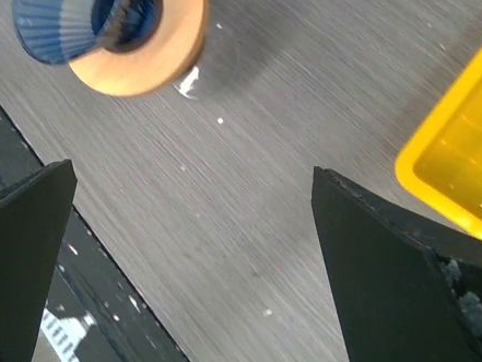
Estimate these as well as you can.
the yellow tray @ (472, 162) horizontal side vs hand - right
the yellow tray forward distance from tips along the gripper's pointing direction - 11.5 centimeters
